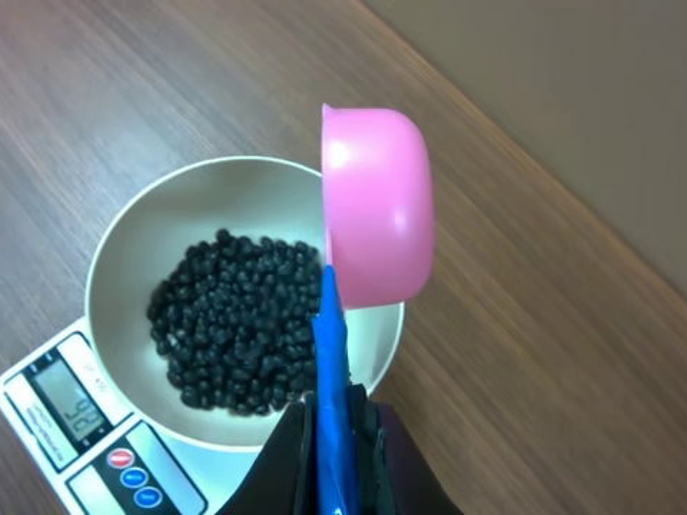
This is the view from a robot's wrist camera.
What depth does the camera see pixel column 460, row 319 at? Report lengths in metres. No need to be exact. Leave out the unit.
0.37

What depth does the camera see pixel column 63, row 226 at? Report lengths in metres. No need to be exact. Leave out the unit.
0.35

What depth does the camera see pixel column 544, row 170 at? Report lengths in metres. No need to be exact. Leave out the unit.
0.46

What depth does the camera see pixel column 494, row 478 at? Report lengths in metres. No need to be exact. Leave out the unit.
0.33

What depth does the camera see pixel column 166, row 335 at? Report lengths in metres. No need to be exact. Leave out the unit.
0.29

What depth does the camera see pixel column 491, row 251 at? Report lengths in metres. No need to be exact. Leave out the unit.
0.41

